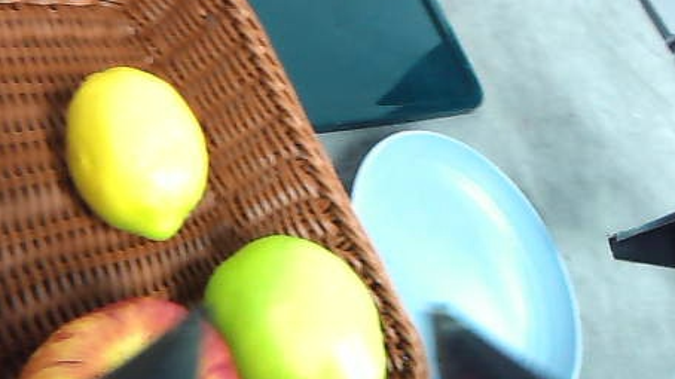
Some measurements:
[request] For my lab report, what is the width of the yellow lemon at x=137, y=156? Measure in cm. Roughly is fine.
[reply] 6
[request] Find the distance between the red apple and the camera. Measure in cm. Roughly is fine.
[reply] 21
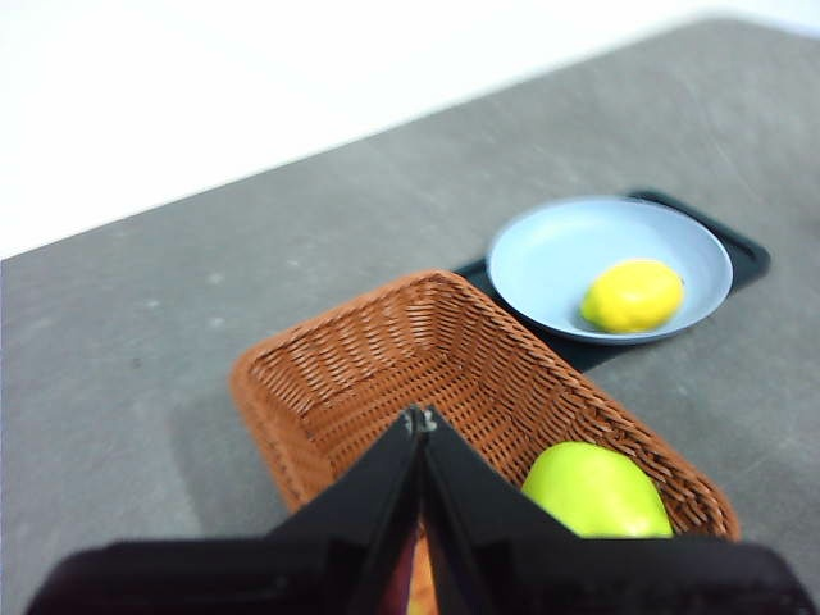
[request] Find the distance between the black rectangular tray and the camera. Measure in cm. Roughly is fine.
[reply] 54
